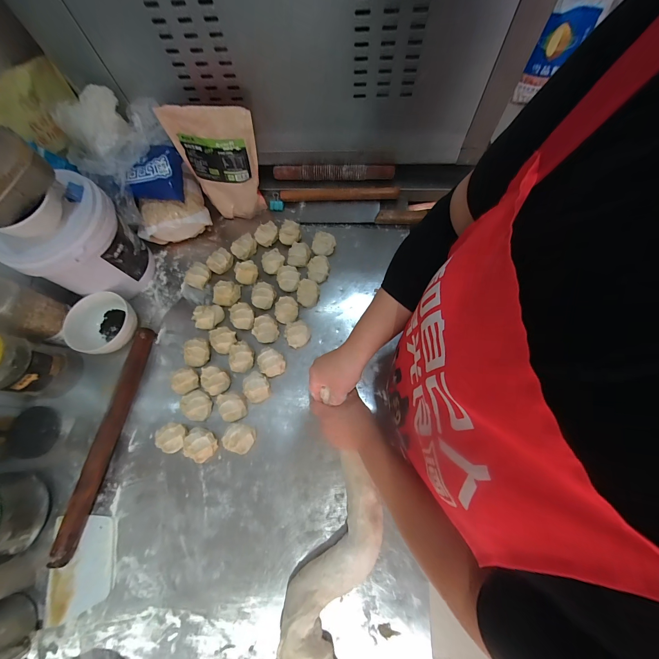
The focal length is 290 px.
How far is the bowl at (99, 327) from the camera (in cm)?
61.8
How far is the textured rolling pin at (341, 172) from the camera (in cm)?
75.9
